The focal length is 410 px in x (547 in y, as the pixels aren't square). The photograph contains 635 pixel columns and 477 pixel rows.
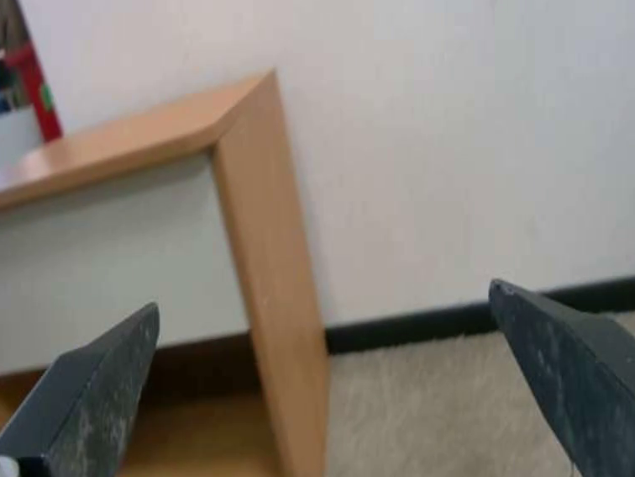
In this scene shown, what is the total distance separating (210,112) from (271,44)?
0.287 metres

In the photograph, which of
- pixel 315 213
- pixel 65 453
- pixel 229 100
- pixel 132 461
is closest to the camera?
pixel 65 453

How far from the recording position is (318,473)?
1.970 feet

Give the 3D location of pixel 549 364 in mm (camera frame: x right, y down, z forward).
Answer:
(56, 23, 102)

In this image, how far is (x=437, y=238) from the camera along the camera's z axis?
761 millimetres

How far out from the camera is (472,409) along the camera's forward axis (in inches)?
27.14

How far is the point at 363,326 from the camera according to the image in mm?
822

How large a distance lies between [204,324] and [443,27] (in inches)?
19.48

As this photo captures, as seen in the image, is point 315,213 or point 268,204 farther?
point 315,213

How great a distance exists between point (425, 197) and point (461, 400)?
0.882 feet

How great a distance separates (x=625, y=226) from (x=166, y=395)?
2.752 feet

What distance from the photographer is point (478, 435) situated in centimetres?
64.9

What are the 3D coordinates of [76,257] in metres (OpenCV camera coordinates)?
(-0.251, 0.014, 0.415)

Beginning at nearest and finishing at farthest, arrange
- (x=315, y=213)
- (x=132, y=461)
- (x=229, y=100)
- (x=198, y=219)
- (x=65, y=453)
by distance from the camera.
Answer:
1. (x=65, y=453)
2. (x=198, y=219)
3. (x=229, y=100)
4. (x=132, y=461)
5. (x=315, y=213)

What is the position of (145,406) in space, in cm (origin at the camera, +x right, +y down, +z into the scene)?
(-31.4, 23.0, 72.5)

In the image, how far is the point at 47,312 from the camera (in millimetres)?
442

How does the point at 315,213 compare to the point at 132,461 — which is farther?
the point at 315,213

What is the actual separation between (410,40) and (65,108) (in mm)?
609

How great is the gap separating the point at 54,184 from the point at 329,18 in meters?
0.449

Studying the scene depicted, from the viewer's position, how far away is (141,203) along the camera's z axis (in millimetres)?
389

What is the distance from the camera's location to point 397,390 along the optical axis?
0.746m

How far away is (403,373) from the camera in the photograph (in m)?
0.776

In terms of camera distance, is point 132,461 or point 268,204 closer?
point 268,204
